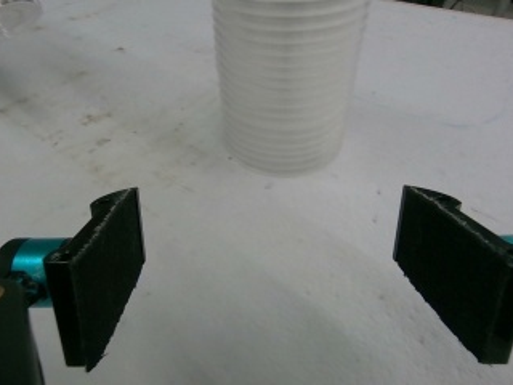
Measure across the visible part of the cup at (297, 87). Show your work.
Real span ≈ 6.4 cm
Endpoints: (220, 87), (351, 87)
Span in pixels = 351 - 220 = 131 px
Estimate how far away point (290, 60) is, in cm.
14.4
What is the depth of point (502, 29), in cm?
30.6
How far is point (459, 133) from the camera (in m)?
0.20
